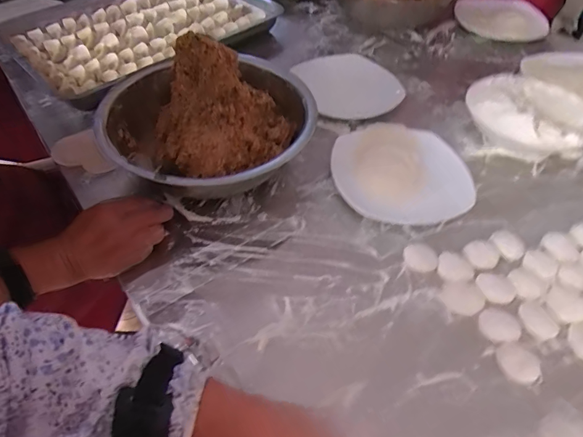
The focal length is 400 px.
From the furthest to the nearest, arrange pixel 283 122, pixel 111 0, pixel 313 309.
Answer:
pixel 111 0 > pixel 283 122 > pixel 313 309

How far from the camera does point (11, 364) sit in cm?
23.4

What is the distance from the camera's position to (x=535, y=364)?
0.419 metres

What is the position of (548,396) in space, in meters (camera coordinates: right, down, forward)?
(0.241, 0.168, 0.405)

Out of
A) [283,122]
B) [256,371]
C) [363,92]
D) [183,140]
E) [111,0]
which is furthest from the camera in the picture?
[111,0]

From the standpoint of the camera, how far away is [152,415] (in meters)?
0.246

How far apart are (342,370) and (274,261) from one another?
5.70 inches

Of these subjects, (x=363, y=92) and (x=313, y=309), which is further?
(x=363, y=92)

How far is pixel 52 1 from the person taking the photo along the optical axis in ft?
2.603

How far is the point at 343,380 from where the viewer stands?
39.5cm

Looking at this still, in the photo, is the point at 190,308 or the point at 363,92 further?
the point at 363,92

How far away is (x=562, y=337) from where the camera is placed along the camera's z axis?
44.3cm

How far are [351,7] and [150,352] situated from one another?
885mm

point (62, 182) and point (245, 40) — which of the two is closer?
point (62, 182)

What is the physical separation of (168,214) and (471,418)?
390 mm

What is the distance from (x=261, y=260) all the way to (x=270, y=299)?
5.4 centimetres

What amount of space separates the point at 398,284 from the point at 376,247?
55 mm

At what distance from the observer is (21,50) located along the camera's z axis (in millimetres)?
720

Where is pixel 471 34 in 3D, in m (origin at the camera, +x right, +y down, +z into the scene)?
(0.384, -0.396, 0.911)

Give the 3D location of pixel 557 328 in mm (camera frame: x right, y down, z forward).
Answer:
(276, 115, 449)

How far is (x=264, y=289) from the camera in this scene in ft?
1.499

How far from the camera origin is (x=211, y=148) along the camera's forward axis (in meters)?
0.518

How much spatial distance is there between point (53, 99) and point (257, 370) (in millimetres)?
550
